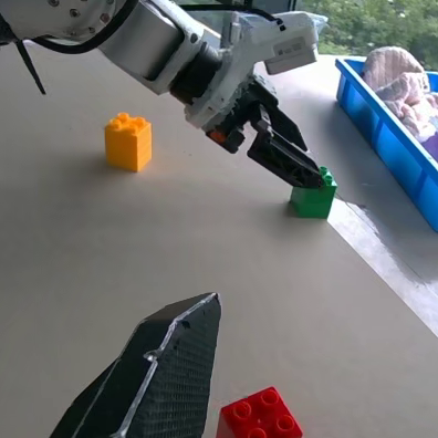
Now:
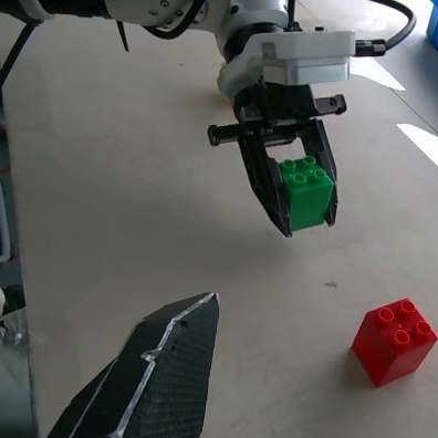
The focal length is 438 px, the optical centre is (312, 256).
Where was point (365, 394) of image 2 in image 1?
out of view
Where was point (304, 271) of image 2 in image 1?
hidden
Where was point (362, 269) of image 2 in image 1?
[240, 348]
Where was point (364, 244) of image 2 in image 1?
[247, 320]
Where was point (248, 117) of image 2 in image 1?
moved
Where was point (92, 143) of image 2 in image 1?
out of view
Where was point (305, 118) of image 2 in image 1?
moved
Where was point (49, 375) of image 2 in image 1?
out of view
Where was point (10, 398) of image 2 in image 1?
out of view
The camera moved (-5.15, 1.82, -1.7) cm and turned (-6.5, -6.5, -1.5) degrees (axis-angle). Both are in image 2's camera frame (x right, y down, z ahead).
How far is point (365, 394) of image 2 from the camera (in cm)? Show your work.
Same point in image 1: out of view, so can't triangulate
Estimated depth ≈ 25.1 cm
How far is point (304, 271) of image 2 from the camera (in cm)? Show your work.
Same point in image 1: hidden, so can't triangulate
Estimated depth ≈ 30.6 cm
